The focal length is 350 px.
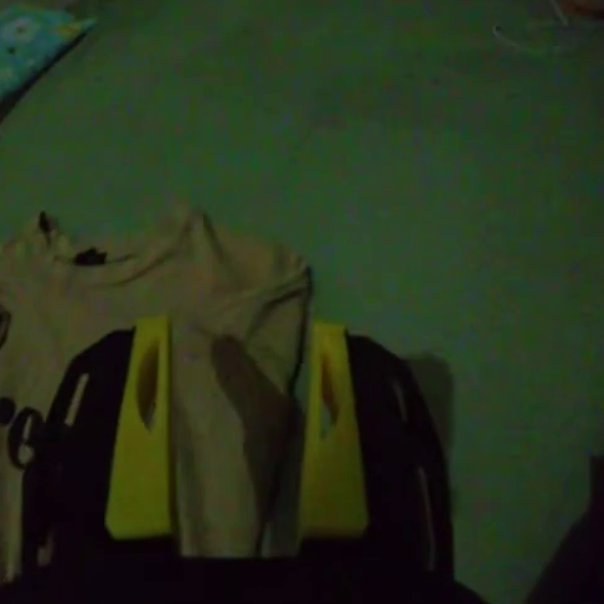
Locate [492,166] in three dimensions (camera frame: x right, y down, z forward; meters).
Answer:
(0.183, -0.128, 0.298)

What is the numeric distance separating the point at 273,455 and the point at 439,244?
207 mm

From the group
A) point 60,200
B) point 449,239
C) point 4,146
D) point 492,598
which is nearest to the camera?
point 492,598

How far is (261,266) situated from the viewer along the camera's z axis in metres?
0.29

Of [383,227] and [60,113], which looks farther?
[60,113]

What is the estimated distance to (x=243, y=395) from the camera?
24.8 cm

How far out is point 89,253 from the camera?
34.4 centimetres

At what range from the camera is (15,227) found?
1.404 feet

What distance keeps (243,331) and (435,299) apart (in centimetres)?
14.9

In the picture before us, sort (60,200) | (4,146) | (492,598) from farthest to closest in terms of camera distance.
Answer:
(4,146), (60,200), (492,598)

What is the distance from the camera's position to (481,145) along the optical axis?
12.23 inches

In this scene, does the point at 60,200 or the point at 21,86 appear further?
the point at 21,86

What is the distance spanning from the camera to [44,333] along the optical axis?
32.0 cm

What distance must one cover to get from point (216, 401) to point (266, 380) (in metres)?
0.04

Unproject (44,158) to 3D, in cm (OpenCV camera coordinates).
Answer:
(-45.6, -27.8, 49.8)

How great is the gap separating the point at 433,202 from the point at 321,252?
0.355 ft

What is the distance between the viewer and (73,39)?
31.65 inches

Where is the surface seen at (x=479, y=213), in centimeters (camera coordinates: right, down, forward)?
(15.3, -7.6, 28.0)

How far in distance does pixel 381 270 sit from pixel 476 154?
164mm

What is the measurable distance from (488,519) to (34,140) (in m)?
0.91

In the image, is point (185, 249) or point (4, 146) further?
point (4, 146)

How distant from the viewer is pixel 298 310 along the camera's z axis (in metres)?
0.27

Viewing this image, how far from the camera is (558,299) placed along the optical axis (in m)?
0.24
